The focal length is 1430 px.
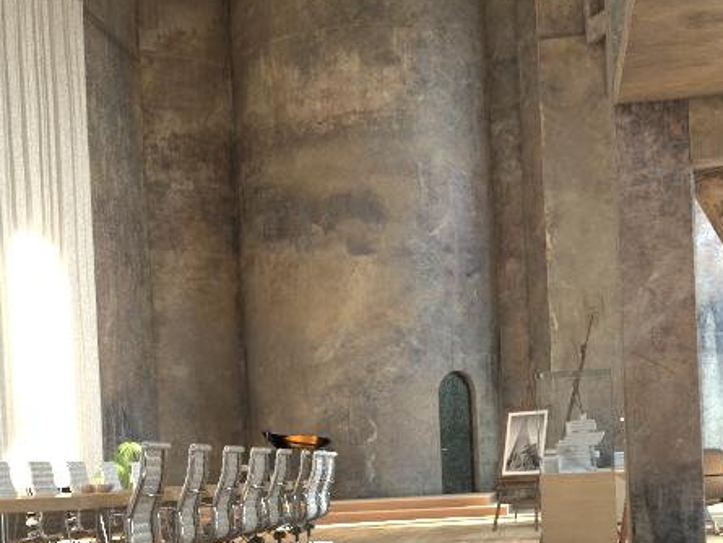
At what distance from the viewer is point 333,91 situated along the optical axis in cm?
2713

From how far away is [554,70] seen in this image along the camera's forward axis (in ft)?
65.8

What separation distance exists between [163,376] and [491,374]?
626cm

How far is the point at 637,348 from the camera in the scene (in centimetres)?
1256

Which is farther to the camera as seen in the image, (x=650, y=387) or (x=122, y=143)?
(x=122, y=143)

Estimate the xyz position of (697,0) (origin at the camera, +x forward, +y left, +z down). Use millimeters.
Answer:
(10189, -2228, -1764)

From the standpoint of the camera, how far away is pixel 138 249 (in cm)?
2673

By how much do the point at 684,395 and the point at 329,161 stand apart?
50.0 feet

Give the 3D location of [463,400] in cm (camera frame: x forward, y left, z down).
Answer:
(2707, -193, 243)

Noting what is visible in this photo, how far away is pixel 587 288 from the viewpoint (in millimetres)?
19598

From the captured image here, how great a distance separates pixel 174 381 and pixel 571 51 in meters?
10.8

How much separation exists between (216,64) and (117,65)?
302cm

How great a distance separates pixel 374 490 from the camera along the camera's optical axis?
2605 centimetres

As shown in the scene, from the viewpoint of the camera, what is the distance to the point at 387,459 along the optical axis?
26.1m

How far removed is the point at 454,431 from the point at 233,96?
26.5ft

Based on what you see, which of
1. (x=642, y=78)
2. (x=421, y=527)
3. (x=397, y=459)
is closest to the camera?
(x=642, y=78)

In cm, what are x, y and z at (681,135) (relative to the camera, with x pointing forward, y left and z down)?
(1275, -270, -111)

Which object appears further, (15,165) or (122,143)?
(122,143)

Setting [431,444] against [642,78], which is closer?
[642,78]

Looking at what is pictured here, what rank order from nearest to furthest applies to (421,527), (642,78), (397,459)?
(642,78) < (421,527) < (397,459)

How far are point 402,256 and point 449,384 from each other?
2546 mm

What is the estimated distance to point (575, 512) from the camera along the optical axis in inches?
454

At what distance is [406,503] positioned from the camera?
2379 centimetres
